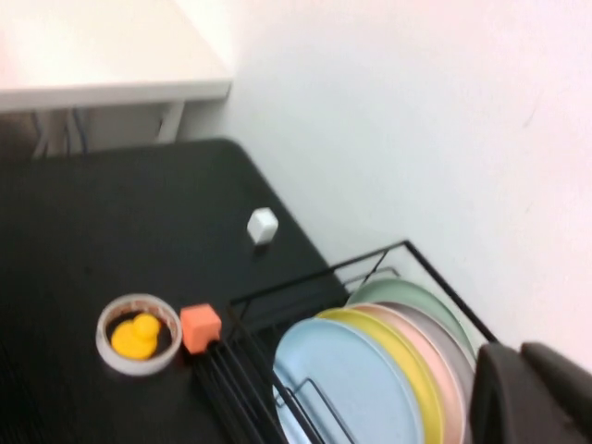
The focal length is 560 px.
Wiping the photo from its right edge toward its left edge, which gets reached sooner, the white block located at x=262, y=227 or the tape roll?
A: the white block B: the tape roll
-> A
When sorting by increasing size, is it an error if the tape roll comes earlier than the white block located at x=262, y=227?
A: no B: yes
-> B
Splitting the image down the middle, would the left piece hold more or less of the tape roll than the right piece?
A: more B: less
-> A
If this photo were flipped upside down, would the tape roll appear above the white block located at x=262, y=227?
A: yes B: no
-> A
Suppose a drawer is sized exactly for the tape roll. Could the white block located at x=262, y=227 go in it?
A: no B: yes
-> B
